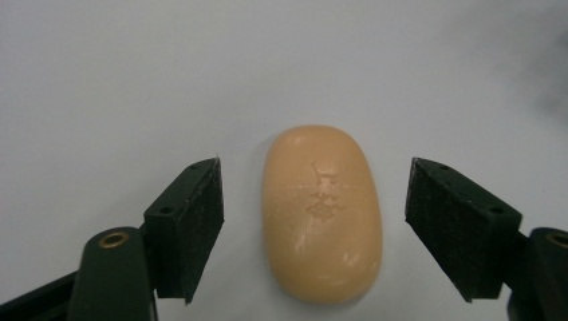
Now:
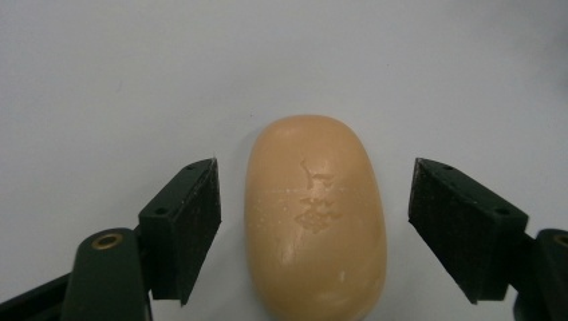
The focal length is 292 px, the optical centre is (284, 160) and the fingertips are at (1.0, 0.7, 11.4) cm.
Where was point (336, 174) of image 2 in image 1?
[341, 174]
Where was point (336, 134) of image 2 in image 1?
[340, 141]
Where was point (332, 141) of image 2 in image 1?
[337, 146]
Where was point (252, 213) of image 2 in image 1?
[269, 205]
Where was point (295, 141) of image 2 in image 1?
[305, 146]
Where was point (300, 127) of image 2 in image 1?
[309, 135]
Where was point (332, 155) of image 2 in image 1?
[337, 159]
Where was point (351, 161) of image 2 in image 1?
[353, 163]
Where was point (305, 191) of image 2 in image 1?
[315, 187]
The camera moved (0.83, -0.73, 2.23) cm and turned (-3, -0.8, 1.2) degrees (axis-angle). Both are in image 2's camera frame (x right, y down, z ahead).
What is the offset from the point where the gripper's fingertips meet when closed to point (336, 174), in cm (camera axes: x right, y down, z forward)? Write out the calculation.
In image 1: (341, 174)
Lens distortion: small
With the camera's turn undone = (341, 174) rotated by (3, 0.8, -1.2) degrees = (345, 157)
Disparity in y = 157 - 174 = -17 px
Pixels from centre = 157 - 160 = -3 px
Depth = (focal length × move down - pixels from centre × move ahead) / disparity = (292 × (-0.73) - (-3) × 2.23) / (-17) = (-213.16 - (-6.69)) / (-17) = -206.47 / (-17) = 12.1 cm
Right of the camera = (x - centre x) × depth / focal length = (336 - 284) × 12.1 / 292 = 2.2 cm
Down from the camera = (y - centre y) × depth / focal length = (174 - 160) × 12.1 / 292 = 0.6 cm
From the fingertips = (right, down, depth) - fingertips = (2.2, 0.6, 12.1) - (1.0, 0.7, 11.4) = (1.2, -0.1, 0.7) cm
Between the fingers? maybe
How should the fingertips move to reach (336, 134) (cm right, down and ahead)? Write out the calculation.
In image 1: (340, 141)
Lens distortion: small
With the camera's turn undone = (340, 141) rotated by (3, 0.8, -1.2) degrees = (344, 124)
Disparity in y = 124 - 134 = -10 px
Pixels from centre = 124 - 160 = -36 px
Depth = (focal length × move down - pixels from centre × move ahead) / disparity = (292 × (-0.73) - (-36) × 2.23) / (-10) = (-213.16 - (-80.28)) / (-10) = -132.88 / (-10) = 13.3 cm
Right of the camera = (x - centre x) × depth / focal length = (336 - 284) × 13.3 / 292 = 2.4 cm
Down from the camera = (y - centre y) × depth / focal length = (134 - 160) × 13.3 / 292 = -1.2 cm
From the fingertips = (right, down, depth) - fingertips = (2.4, -1.2, 13.3) - (1.0, 0.7, 11.4) = (1.4, -1.9, 1.9) cm
Between the fingers? no
